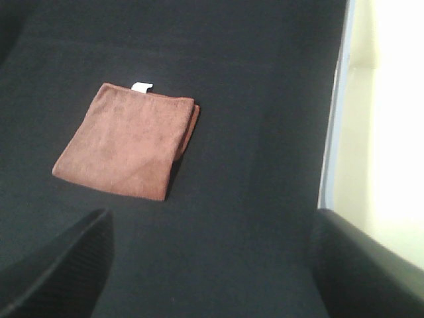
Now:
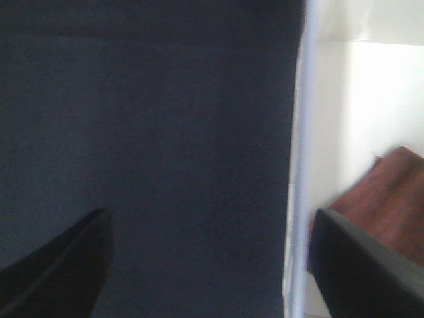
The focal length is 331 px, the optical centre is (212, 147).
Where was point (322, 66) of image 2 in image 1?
[354, 84]
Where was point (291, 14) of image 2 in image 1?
[330, 48]
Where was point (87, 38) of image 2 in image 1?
[168, 54]
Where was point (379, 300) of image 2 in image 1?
on the gripper
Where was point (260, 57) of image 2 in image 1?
[304, 75]
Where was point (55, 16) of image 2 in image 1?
[148, 38]
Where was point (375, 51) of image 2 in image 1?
[399, 77]
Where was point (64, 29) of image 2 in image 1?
[152, 47]
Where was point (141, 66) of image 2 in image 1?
[207, 74]
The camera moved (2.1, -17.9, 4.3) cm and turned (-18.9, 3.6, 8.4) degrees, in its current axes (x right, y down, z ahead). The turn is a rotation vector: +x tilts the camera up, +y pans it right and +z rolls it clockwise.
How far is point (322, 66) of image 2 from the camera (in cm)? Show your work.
Match in image 1: (354, 84)
Lens distortion: small
Without the rotation = (354, 84) rotated by (18.9, -3.6, -8.4) degrees = (327, -60)
Shift in y = -60 − 66 = -126 px
Pixels from centre = -60 − 147 = -207 px
Depth = (focal length × move down − pixels from centre × move ahead) / shift = (331 × (-17.9) − (-207) × 4.3) / (-126) = (-5924.9 − (-890.1)) / (-126) = -5034.8 / (-126) = 40.0 cm
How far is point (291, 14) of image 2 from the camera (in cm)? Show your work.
Match in image 1: (330, 48)
Lens distortion: small
Without the rotation = (330, 48) rotated by (18.9, -3.6, -8.4) degrees = (299, -104)
Shift in y = -104 − 14 = -118 px
Pixels from centre = -104 − 147 = -251 px
Depth = (focal length × move down − pixels from centre × move ahead) / shift = (331 × (-17.9) − (-251) × 4.3) / (-118) = (-5924.9 − (-1079.3)) / (-118) = -4845.6 / (-118) = 41.1 cm
